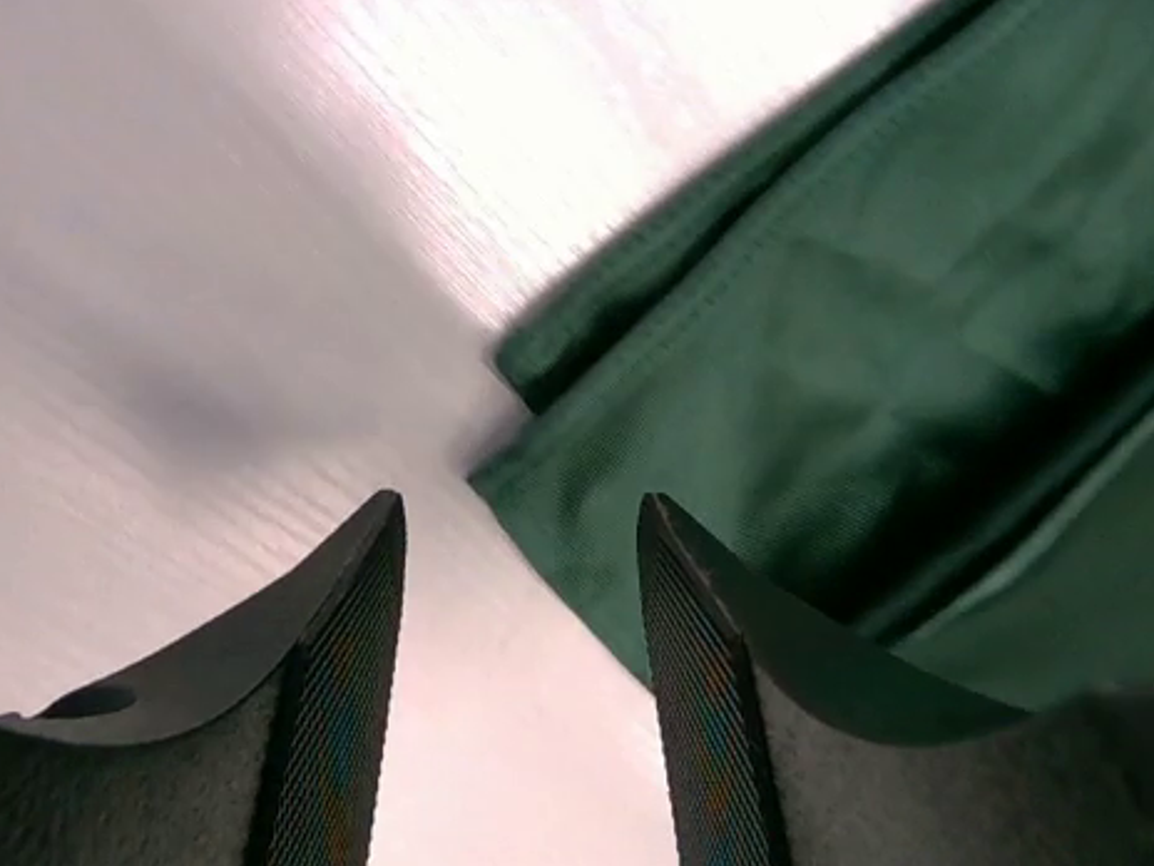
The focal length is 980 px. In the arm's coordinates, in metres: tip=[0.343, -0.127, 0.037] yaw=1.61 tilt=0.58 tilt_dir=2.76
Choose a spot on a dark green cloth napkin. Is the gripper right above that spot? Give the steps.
Dark green cloth napkin: pixel (926, 349)
Spot straight below the gripper: (482, 457)
Offset right in the picture ≈ 0.088 m
Offset up in the picture ≈ 0.014 m
Picture right, in the arm's axes = (cos(yaw), sin(yaw)) = (cos(1.61), sin(1.61)) = (-0.039, 0.999)
Picture up, in the arm's axes = (-sin(yaw), cos(yaw)) = (-0.999, -0.039)
Move = offset right * picture right + offset up * picture up = 0.088 * (-0.039, 0.999) + 0.014 * (-0.999, -0.039) = (-0.017, 0.087) m
Target = tip + move = (0.343, -0.127) + (-0.017, 0.087) = (0.326, -0.040) m
Distance to move = sqrt((-0.017)^2 + 0.087^2) = 0.089 m
Lined up (within 0.02 m)? 0.089 >= 0.02, so no
